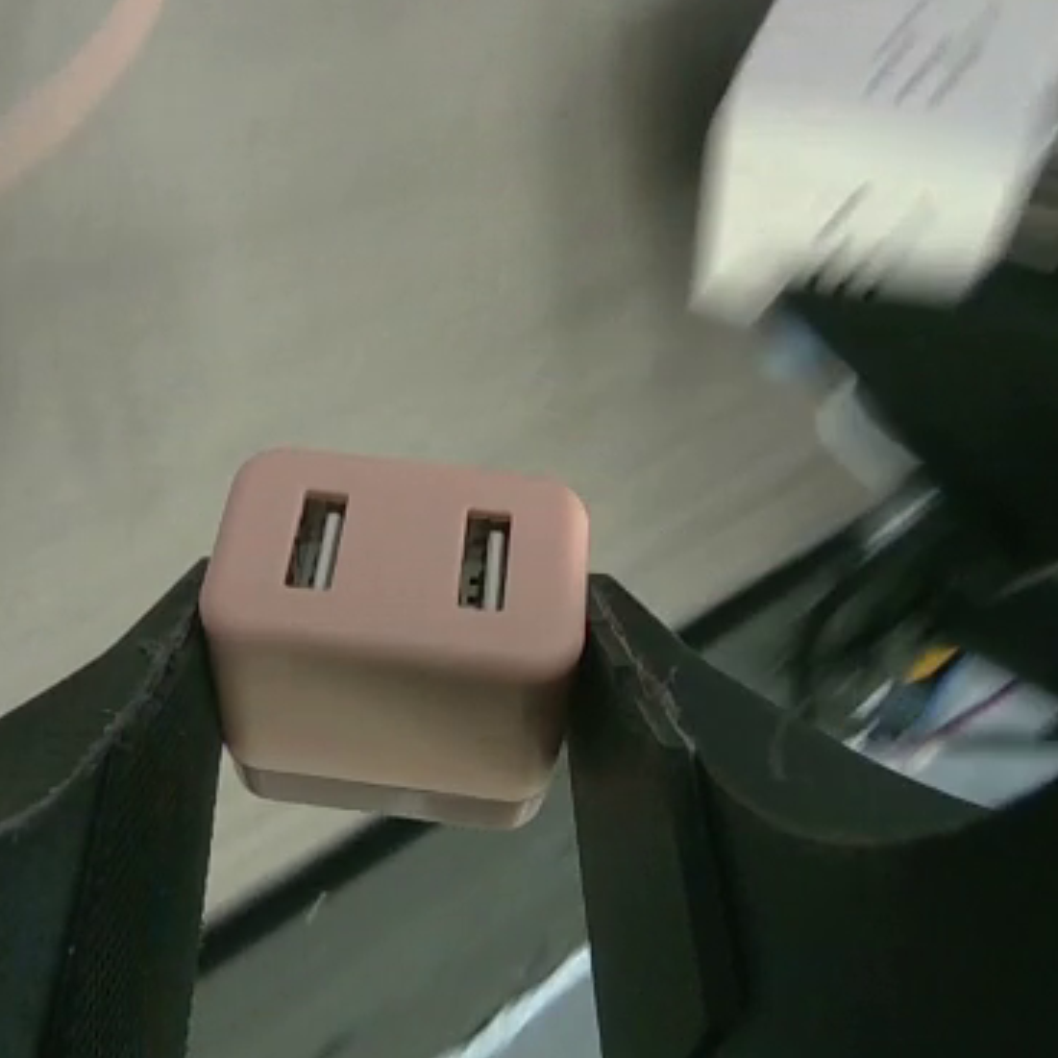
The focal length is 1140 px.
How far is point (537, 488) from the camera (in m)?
0.132
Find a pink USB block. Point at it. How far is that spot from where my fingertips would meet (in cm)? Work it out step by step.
Where the fingertips would meet: pixel (406, 587), depth ≈ 14.9 cm
Pink USB block: pixel (402, 615), depth ≈ 12.1 cm
Ahead = object depth - fingertip depth = 12.1 - 14.9 = -2.8 cm
Right of the fingertips ≈ 0.0 cm
Down from the fingertips ≈ 0.0 cm
Straight-line distance = √(ahead² + right² + down²) = √((-2.8)² + 0.0² + 0.0²) = 2.8 cm
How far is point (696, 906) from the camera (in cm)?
8.1
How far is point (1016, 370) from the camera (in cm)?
23.0
